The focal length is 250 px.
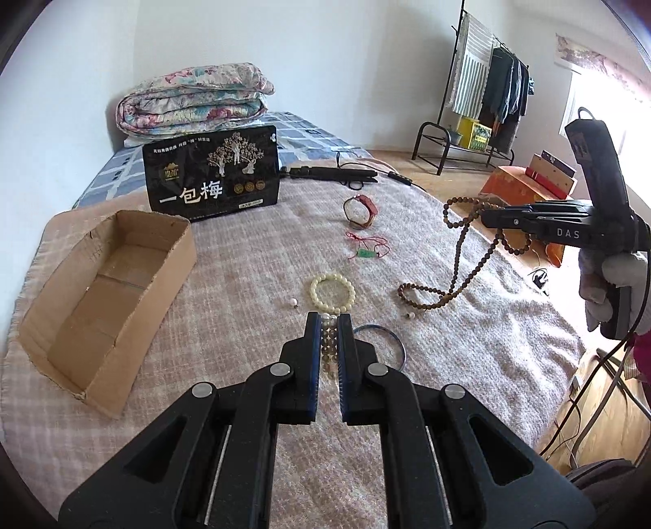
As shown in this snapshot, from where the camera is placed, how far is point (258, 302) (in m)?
0.288

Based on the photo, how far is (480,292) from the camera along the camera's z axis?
34.7 centimetres

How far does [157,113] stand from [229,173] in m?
0.833

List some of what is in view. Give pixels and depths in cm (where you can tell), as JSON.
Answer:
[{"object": "green pendant", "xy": [365, 253], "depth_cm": 38.1}, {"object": "blue bangle", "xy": [393, 341]}]

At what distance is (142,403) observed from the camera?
0.541ft

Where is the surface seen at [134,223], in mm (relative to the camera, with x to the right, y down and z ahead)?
(-297, -51, 301)

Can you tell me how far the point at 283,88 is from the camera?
1.390 metres

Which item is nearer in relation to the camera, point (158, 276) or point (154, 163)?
point (158, 276)

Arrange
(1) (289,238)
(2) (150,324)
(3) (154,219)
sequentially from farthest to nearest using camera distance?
(1) (289,238), (3) (154,219), (2) (150,324)

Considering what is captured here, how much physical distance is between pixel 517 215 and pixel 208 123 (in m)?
1.191

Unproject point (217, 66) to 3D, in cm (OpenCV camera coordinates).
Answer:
(-48.6, -84.4, 80.0)

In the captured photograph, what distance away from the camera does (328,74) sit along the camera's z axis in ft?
4.714

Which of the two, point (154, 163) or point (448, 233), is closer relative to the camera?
point (154, 163)

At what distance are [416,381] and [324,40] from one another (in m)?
1.901

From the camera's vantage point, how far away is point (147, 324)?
206 mm

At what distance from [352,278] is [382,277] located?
4.5cm

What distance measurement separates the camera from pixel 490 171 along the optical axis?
2.323 metres

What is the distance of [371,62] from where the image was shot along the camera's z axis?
1.474 metres
